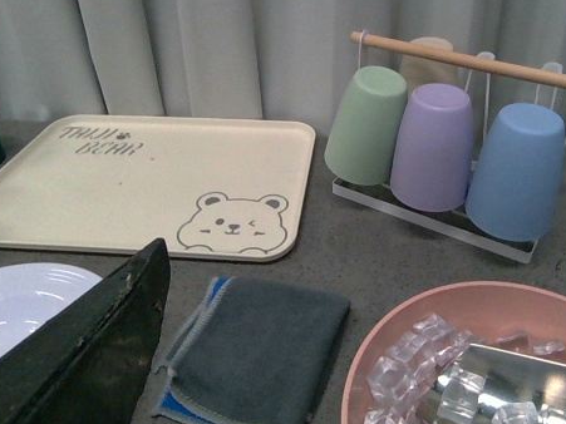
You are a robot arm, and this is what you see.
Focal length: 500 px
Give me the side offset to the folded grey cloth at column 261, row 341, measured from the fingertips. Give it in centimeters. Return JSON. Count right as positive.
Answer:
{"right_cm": -5.7}
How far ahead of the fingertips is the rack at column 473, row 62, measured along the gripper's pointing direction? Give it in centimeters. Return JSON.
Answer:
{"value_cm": 40.3}
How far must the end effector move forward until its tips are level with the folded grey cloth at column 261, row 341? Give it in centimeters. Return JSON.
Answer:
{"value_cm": 18.6}
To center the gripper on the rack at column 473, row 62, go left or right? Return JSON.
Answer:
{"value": "right"}
